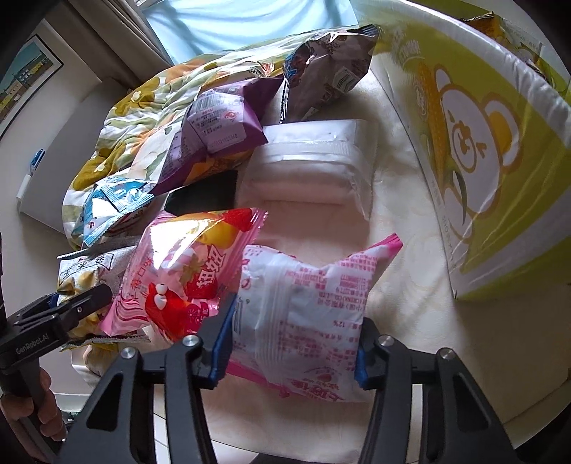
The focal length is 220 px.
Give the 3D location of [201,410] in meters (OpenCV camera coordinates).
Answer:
(-0.026, 0.051, 0.048)

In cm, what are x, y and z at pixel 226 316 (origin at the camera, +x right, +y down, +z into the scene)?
(-2.6, 3.2, 9.0)

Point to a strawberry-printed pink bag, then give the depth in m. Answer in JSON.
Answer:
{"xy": [186, 271], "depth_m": 0.112}

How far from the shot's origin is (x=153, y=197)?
0.20 metres

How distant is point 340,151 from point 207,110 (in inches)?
4.39

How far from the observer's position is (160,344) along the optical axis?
0.509 feet

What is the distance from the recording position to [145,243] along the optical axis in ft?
0.41

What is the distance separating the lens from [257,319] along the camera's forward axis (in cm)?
8.8

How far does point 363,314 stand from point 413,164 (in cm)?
13.1

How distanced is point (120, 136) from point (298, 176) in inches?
43.14

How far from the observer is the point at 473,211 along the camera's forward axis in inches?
2.68

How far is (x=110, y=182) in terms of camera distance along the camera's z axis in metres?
0.18

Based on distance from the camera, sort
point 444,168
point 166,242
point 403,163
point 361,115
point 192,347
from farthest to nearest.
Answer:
point 361,115, point 403,163, point 166,242, point 444,168, point 192,347

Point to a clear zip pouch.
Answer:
(314, 171)

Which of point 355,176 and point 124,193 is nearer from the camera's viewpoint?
point 355,176

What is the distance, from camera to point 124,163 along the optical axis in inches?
27.56

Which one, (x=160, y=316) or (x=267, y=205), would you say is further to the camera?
(x=267, y=205)

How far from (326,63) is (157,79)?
4.147ft

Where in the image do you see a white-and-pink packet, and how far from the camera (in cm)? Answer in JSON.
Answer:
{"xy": [307, 307], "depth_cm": 8.5}

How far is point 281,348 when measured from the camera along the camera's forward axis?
0.09 metres
